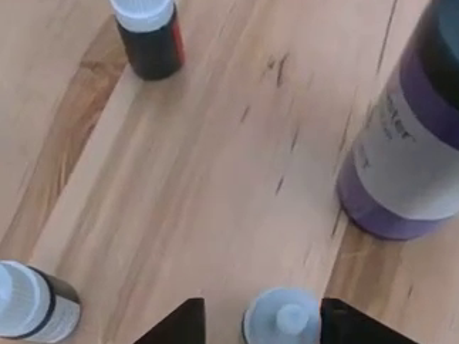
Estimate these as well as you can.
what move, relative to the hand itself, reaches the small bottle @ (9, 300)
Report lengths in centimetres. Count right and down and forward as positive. [-5.6, -0.9, -0.9]
